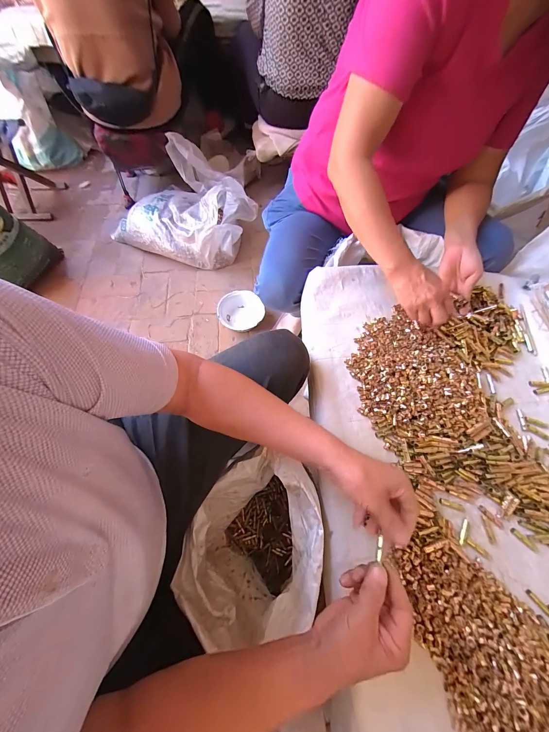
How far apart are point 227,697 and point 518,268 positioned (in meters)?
0.97

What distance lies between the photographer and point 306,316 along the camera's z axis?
0.57 m

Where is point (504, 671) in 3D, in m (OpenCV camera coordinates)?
(0.295, 0.392, 0.346)

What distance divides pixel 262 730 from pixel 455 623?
28.2cm

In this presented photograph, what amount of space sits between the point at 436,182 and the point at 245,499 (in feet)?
2.72

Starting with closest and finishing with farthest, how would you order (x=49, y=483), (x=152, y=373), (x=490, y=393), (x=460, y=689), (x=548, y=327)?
(x=49, y=483)
(x=152, y=373)
(x=460, y=689)
(x=490, y=393)
(x=548, y=327)

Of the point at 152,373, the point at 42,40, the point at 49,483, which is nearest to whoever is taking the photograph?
the point at 49,483

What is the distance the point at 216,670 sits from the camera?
0.31m

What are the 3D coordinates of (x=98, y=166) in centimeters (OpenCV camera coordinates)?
(-91.7, -104.1, 141.0)

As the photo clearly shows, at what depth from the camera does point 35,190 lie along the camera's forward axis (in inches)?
48.93

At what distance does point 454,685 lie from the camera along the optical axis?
359mm

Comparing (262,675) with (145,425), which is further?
(145,425)

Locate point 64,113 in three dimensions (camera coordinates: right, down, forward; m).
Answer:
(-1.014, -1.221, 1.304)

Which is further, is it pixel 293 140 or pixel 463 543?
pixel 293 140

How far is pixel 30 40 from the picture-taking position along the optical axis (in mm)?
1008

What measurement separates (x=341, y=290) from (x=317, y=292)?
0.06 m

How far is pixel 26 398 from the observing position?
19.4cm

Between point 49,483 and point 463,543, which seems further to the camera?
point 463,543

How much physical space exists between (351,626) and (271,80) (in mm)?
1550

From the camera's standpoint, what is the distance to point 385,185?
600mm

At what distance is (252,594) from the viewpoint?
596 mm

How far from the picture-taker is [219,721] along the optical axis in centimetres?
27.9

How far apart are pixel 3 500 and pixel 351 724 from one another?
0.50 metres
